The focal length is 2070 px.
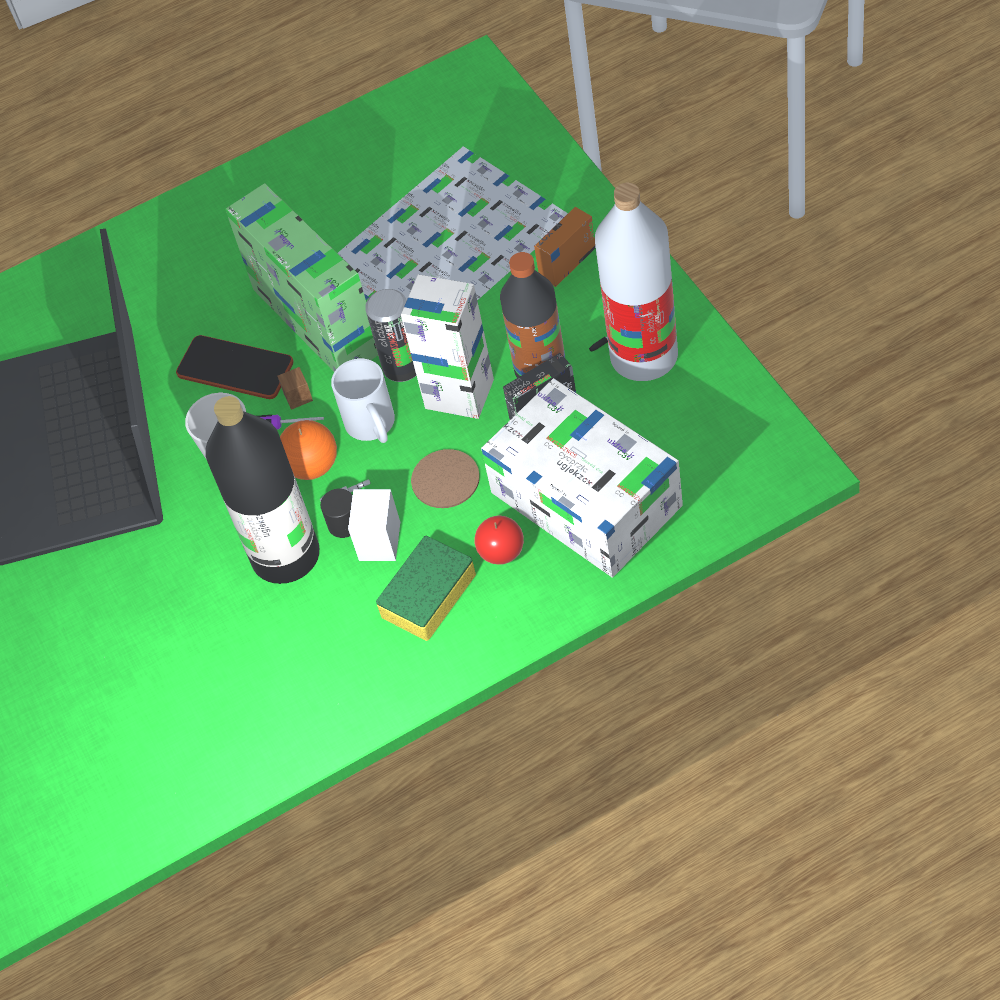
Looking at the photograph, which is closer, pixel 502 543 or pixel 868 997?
pixel 502 543

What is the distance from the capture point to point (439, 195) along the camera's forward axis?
2.873m

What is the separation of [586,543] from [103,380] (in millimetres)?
715

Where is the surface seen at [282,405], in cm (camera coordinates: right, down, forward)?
(-28.4, -12.3, 270.6)

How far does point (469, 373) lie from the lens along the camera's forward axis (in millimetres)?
2578

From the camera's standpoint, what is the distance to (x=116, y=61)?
4.082m

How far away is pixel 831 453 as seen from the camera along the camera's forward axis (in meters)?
2.559

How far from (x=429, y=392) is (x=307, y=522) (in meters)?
0.253

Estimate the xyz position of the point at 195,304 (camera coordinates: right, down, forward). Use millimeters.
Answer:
(-414, -266, 2819)

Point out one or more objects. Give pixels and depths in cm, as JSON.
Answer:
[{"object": "cylinder", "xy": [337, 511], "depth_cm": 254.3}]

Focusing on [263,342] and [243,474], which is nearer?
[243,474]

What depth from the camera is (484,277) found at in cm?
278.2

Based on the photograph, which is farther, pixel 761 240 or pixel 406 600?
pixel 761 240

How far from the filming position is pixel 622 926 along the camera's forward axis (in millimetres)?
2969

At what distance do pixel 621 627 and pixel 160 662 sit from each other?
94.3cm

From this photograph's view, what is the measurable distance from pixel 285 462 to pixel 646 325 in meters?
0.489

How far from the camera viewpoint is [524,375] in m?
2.594

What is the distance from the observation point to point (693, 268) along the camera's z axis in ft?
11.865
